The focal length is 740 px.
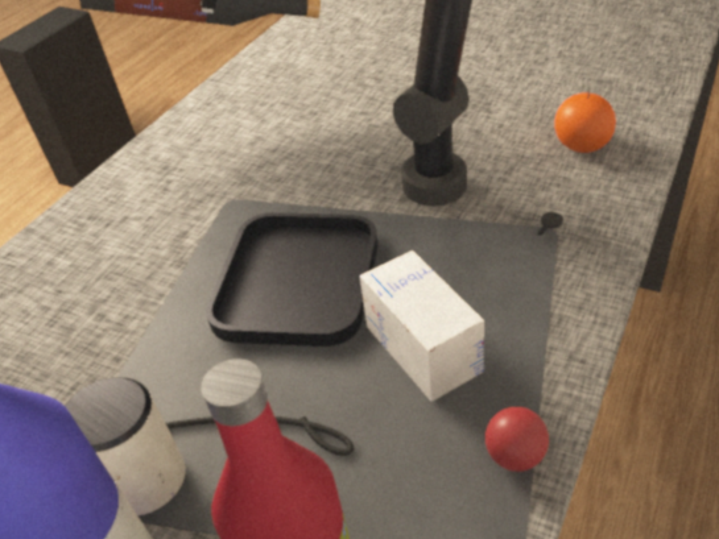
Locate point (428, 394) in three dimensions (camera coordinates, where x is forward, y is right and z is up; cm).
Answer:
(72.2, 6.8, -12.3)

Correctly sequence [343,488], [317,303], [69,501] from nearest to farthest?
1. [69,501]
2. [343,488]
3. [317,303]

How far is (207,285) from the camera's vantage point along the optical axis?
88.2cm

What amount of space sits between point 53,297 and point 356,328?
363mm

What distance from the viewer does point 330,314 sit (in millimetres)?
822

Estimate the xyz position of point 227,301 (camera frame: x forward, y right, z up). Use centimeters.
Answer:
(85.5, -14.7, -3.6)

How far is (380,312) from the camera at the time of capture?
745 millimetres

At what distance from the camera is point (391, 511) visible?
2.109ft

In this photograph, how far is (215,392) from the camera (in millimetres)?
379

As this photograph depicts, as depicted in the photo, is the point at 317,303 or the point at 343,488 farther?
the point at 317,303

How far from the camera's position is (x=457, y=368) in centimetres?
71.3

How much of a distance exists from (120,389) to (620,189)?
0.65 meters

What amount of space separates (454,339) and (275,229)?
34.0 cm

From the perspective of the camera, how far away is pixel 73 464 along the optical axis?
45.0 cm

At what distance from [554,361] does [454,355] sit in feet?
0.40

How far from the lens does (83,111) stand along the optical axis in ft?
7.52
